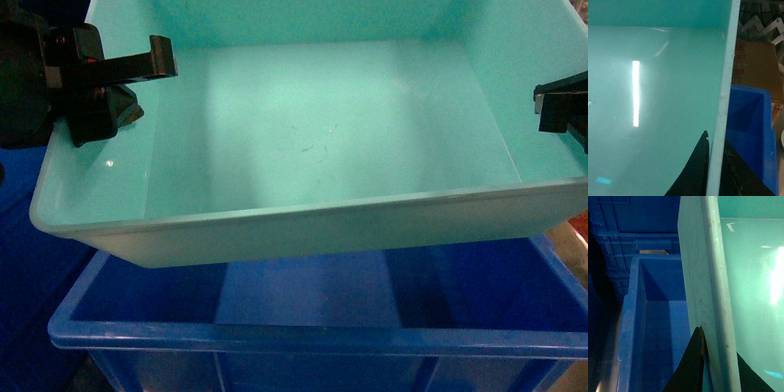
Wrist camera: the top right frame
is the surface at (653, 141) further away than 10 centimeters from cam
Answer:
Yes.
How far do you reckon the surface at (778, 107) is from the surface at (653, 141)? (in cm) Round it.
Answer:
Close to 55 centimeters.
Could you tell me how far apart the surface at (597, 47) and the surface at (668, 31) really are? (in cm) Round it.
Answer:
Roughly 9 centimeters.
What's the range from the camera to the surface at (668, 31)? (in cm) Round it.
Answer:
Roughly 19 centimeters.
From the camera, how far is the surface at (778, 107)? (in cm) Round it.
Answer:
I'd say 57 centimeters.
